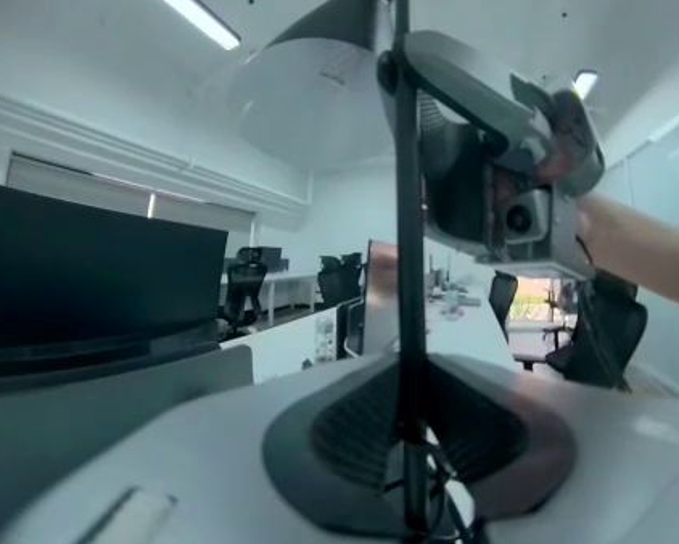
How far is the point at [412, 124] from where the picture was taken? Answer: Somewhere near 0.089m.
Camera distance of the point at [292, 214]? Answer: Its depth is about 4.906m.
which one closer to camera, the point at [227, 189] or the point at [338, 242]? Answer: The point at [227, 189], by the look of it.
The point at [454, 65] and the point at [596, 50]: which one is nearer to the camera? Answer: The point at [454, 65] is closer to the camera.
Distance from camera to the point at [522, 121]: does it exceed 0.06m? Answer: yes
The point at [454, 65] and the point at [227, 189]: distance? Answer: Estimated: 3.896m.
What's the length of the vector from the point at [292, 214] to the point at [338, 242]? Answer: It comes to 1.167m.
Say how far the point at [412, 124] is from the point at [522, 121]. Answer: They're about 0.060m apart.
